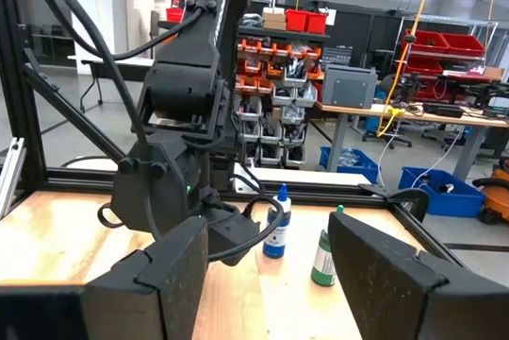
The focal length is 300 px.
- Does the robot need to move its hand up or down, as its camera sees things, to point at the green bottle located at (322, 259)?
- Move down in the image.
- How far must you still advance to be level with the green bottle located at (322, 259) in centimetres?
- Approx. 24 centimetres.
- The green bottle located at (322, 259), left or right of the fingertips, and how much in centimetres?
- Best guess: 10 centimetres right.
